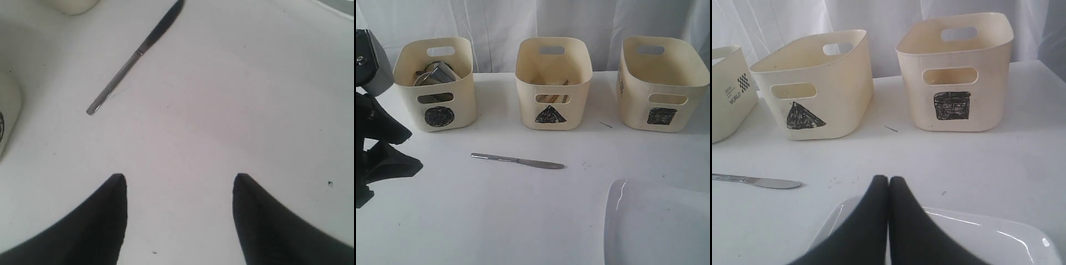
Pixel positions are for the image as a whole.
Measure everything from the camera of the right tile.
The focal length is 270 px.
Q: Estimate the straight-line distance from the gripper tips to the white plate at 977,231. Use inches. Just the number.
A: 9.9
